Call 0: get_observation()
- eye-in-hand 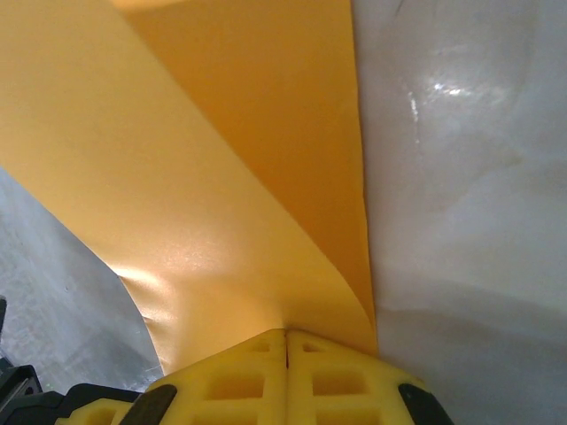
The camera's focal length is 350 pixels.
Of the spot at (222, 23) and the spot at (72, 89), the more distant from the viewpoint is the spot at (72, 89).
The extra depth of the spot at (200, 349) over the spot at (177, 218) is 1.0 inches.
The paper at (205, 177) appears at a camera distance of 3.3 inches.
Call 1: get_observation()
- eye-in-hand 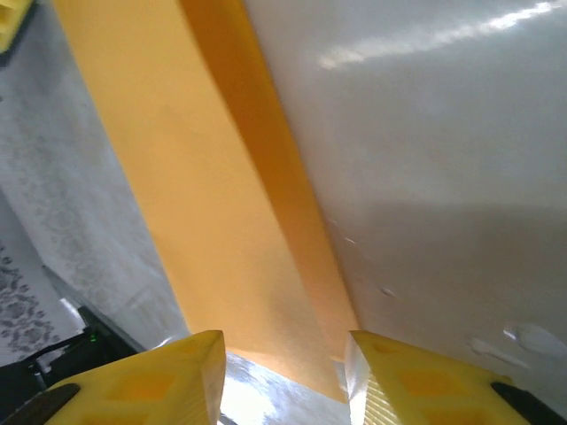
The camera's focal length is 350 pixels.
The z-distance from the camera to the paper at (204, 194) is 4.6 inches.
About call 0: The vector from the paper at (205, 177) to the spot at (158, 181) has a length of 0.7 inches.
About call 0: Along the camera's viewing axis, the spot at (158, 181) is 3.7 inches out.
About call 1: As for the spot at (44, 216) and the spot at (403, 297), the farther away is the spot at (44, 216).
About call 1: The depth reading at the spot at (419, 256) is 2.9 inches.
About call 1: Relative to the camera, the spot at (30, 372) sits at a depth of 14.8 inches.
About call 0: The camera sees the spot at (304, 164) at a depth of 2.7 inches.
